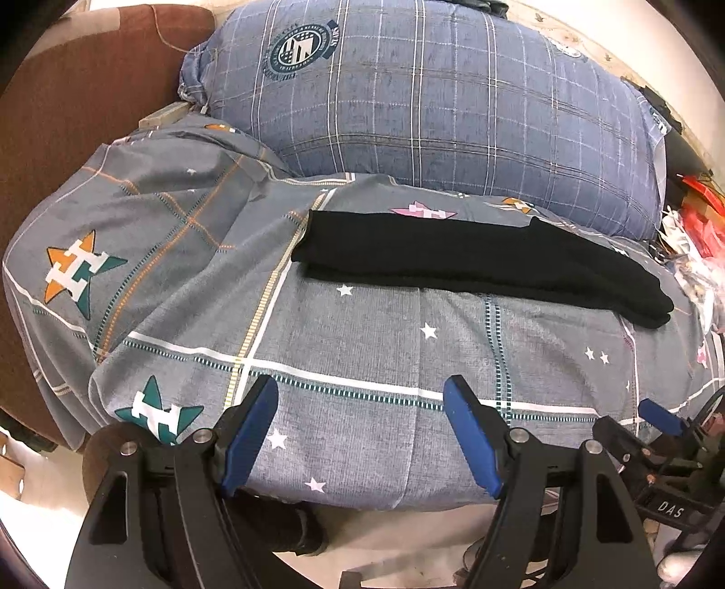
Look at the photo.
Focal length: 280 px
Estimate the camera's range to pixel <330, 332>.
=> Depth: 25.3 cm.
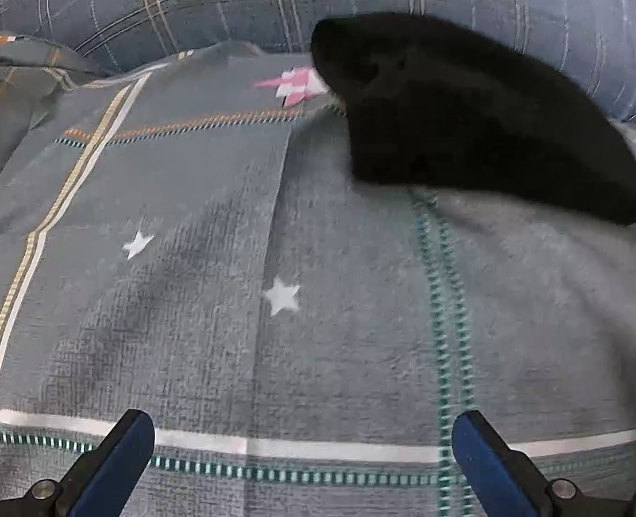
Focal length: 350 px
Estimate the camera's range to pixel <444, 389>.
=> Depth: 12.6 cm.
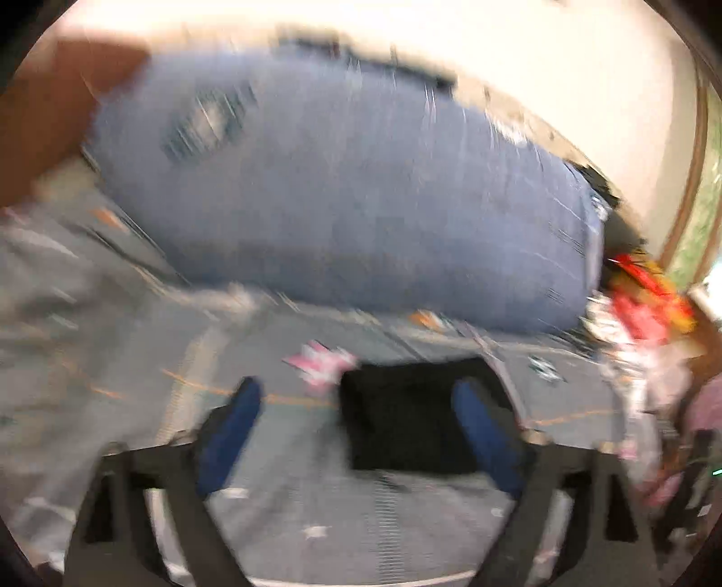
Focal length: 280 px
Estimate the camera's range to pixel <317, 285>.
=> Depth: 48.7 cm.
